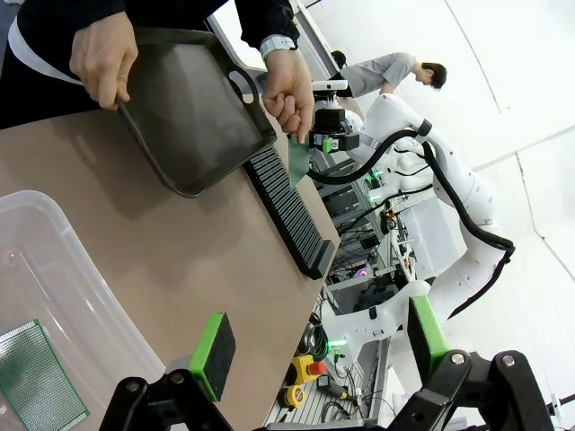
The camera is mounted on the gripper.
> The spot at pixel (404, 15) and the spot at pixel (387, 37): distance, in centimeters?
37.6
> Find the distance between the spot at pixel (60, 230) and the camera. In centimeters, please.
24.7
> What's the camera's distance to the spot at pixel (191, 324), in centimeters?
46.6
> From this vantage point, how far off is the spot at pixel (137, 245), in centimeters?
43.2
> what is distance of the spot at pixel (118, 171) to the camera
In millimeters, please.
440
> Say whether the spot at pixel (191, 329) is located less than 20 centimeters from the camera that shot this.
no
